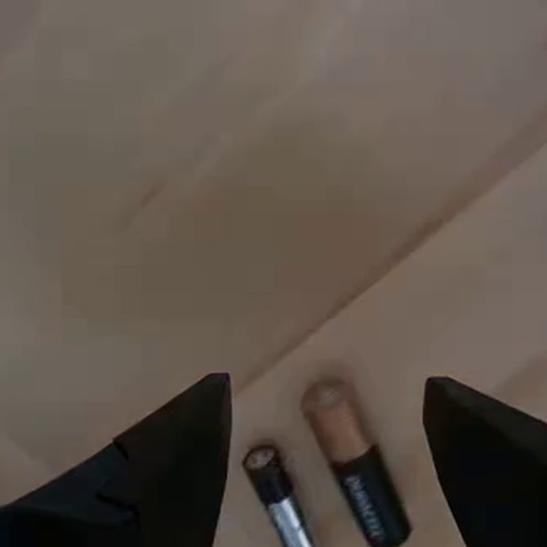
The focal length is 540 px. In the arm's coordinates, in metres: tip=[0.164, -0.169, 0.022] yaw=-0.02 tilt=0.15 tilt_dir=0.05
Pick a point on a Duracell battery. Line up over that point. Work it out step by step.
Duracell battery: at (352, 453)
Spot straight below the gripper: (299, 338)
Error right in the image ≈ 0.015 m
Error up in the image ≈ -0.034 m
Image right, in the arm's axes = (cos(yaw), sin(yaw)) = (cos(-0.02), sin(-0.02)) = (1.000, -0.020)
Image up, in the arm's axes = (-sin(yaw), cos(yaw)) = (0.020, 1.000)
Move = error right × image right + error up × image up = 0.015 × (1.000, -0.020) + (-0.034) × (0.020, 1.000) = (0.014, -0.034) m
Target = tip + move = (0.164, -0.169) + (0.014, -0.034) = (0.178, -0.203) m
Length of the move = √(0.014² + (-0.034)²) = 0.037 m
Lined up to begin with (within 0.02 m)? 0.037 ≥ 0.02, so no
